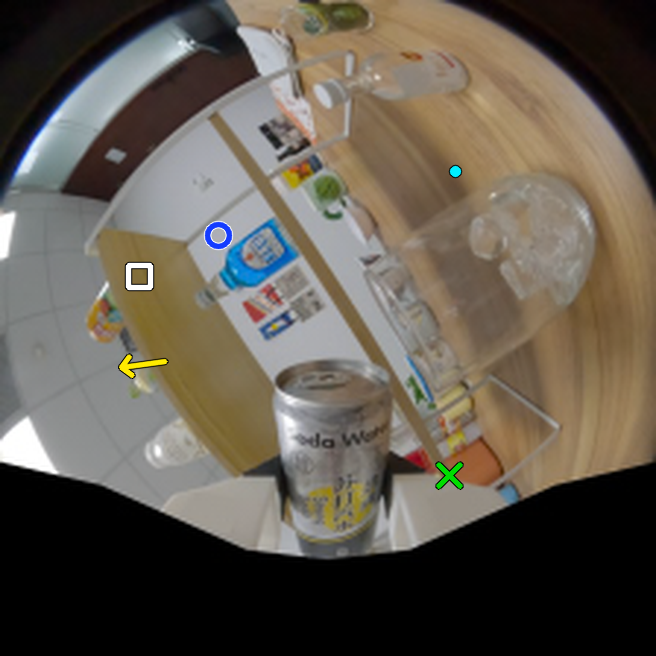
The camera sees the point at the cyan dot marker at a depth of 17.7 cm.
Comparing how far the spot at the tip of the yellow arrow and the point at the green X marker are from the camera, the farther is the spot at the tip of the yellow arrow.
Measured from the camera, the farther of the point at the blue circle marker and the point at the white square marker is the point at the blue circle marker.
